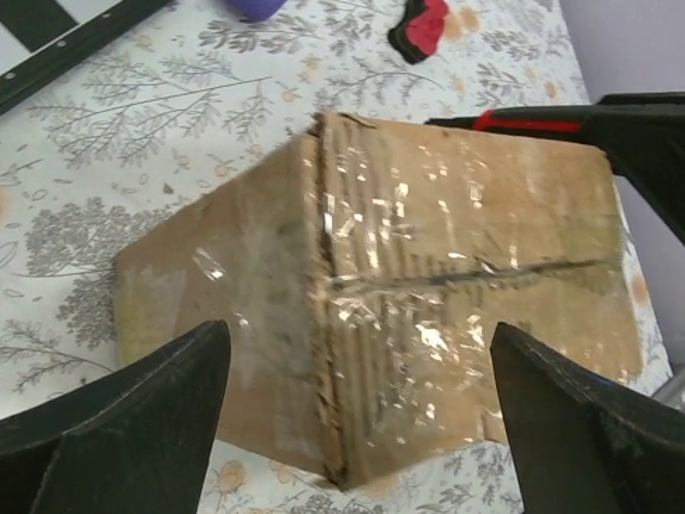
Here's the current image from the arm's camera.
Query: Estimate the true distance between point 157,493 and point 411,21. Use metres.
Result: about 0.48 m
Query: Could you tell me how far apart point 527,11 and point 248,390 really are in metres?
Result: about 0.64 m
Query: Depth reading at point 654,304 in metres?
Result: about 0.73 m
Query: please estimate depth for point 604,434
Use metres.
Result: about 0.08 m
Query: Camera-to-point 527,11 range in metres?
Result: about 0.66 m
Query: What distance is point 248,390 from the camera at in metres?
Result: about 0.18 m
